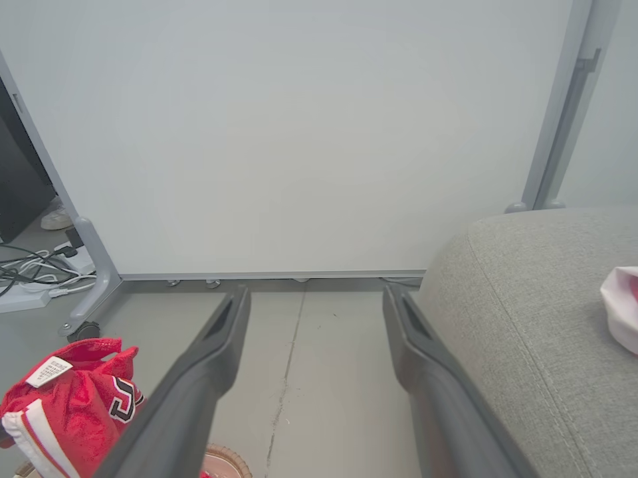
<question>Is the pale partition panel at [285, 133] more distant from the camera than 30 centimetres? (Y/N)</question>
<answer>Y.</answer>
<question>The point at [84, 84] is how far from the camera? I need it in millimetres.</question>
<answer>Its depth is about 542 millimetres.</answer>
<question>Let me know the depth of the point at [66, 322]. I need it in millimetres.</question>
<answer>It's about 659 millimetres away.</answer>
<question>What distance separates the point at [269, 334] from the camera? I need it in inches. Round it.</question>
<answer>The point at [269, 334] sits about 27 inches away.</answer>
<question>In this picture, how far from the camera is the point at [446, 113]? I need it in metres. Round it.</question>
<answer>About 0.56 metres from the camera.</answer>
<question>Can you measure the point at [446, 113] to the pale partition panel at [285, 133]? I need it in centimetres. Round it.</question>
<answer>Best guess: 28 centimetres.</answer>
